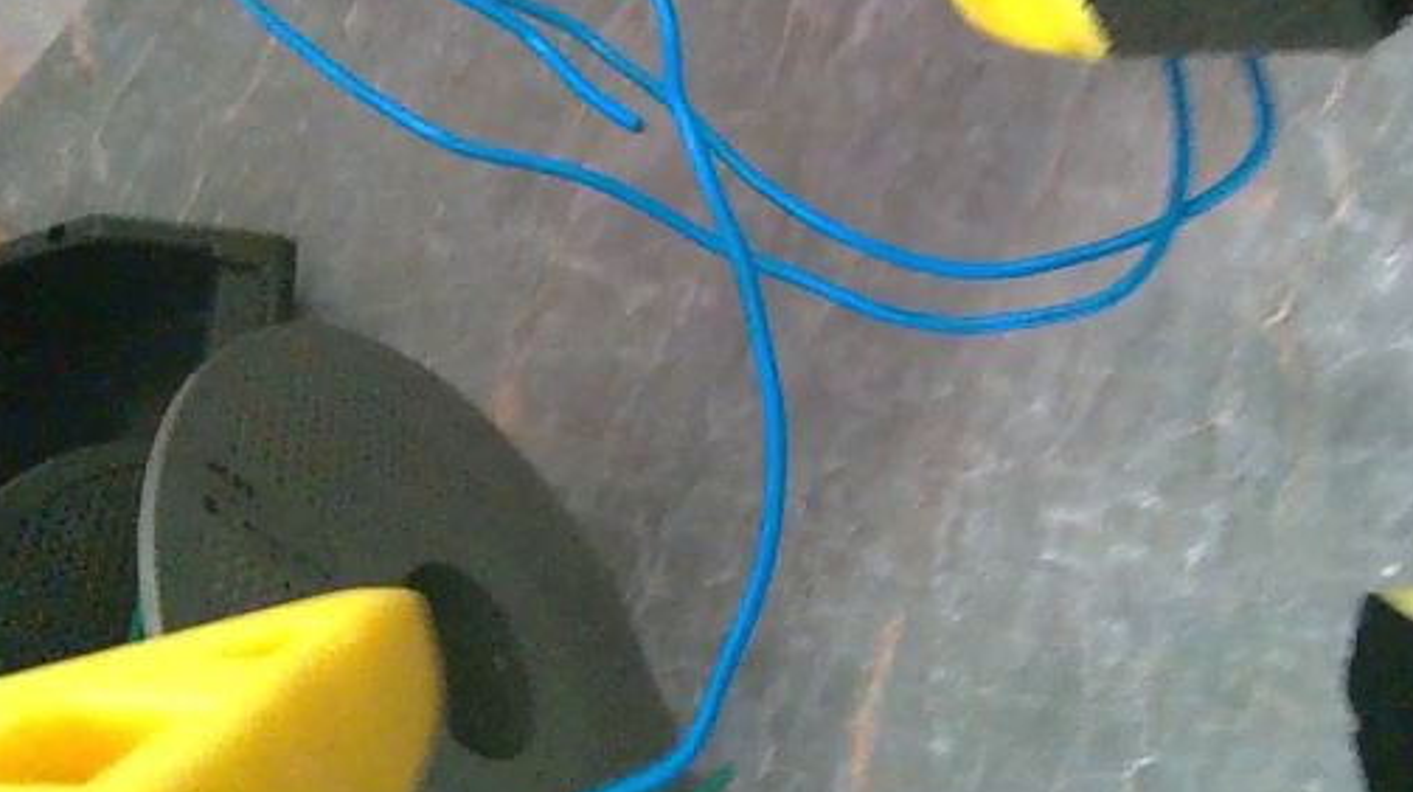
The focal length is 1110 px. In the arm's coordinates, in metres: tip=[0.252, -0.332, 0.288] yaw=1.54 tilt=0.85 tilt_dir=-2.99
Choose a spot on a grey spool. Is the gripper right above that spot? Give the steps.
Grey spool: pixel (327, 506)
Where the gripper would land: (1061, 669)
Gap right in the image ≈ -0.163 m
Gap up in the image ≈ 0.036 m
Image right, in the arm's axes = (cos(yaw), sin(yaw)) = (cos(1.54), sin(1.54)) = (0.031, 1.000)
Image up, in the arm's axes = (-sin(yaw), cos(yaw)) = (-1.000, 0.031)
Move = gap right × image right + gap up × image up = -0.163 × (0.031, 1.000) + 0.036 × (-1.000, 0.031) = (-0.041, -0.162) m
Goal = tip + move = (0.252, -0.332) + (-0.041, -0.162) = (0.211, -0.494) m
Length of the move = √((-0.041)² + (-0.162)²) = 0.167 m
Lined up (within 0.02 m)? 0.167 ≥ 0.02, so no
